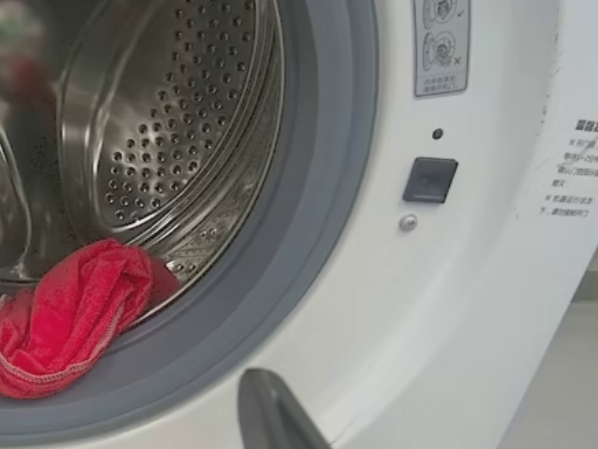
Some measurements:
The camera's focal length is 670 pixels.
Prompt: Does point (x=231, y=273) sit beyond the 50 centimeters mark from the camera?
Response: no

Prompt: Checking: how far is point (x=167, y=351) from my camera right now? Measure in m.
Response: 0.351 meters

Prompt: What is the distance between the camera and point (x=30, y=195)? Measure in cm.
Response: 62.6 centimeters

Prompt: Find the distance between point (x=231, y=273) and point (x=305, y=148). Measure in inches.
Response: 3.1 inches

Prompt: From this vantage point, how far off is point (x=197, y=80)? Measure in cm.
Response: 57.6 centimeters

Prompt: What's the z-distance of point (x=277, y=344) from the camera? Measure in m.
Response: 0.359 meters

